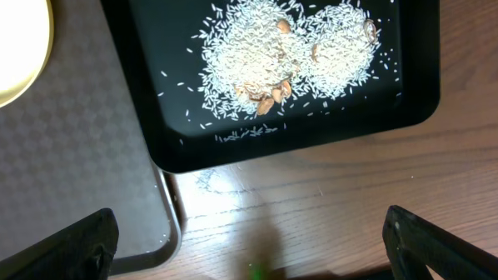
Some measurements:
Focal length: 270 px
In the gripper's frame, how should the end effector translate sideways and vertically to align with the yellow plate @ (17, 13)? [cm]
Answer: left 20.8 cm, up 6.8 cm
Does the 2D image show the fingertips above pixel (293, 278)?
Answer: yes
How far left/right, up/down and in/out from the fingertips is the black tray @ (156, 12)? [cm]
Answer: left 8.4 cm, up 6.9 cm, forward 20.2 cm
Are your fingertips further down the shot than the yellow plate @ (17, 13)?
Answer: yes
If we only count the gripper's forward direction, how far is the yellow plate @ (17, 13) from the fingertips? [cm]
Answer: 19.2 cm
